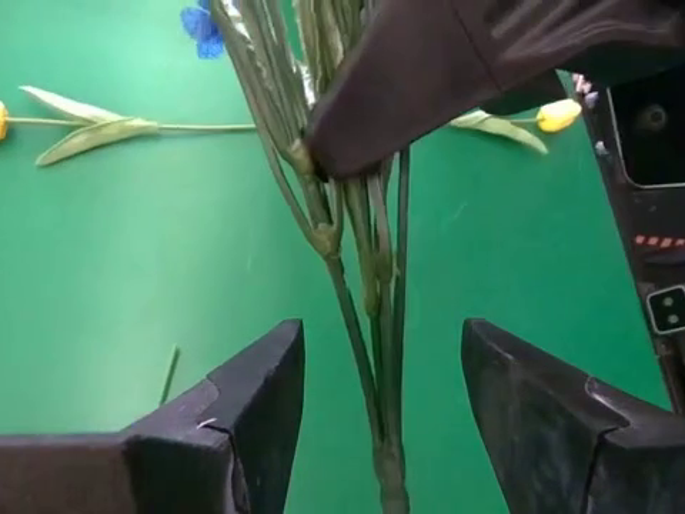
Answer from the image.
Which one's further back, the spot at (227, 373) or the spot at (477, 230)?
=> The spot at (477, 230)
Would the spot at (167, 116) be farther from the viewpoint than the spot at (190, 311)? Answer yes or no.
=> Yes
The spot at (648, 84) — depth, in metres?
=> 0.134 meters
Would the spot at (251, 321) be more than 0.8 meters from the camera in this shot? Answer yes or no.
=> No
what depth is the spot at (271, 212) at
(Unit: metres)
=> 0.435 meters
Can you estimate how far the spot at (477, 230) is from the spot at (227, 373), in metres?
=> 0.444 meters
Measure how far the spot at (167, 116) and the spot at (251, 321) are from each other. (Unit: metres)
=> 0.220 meters
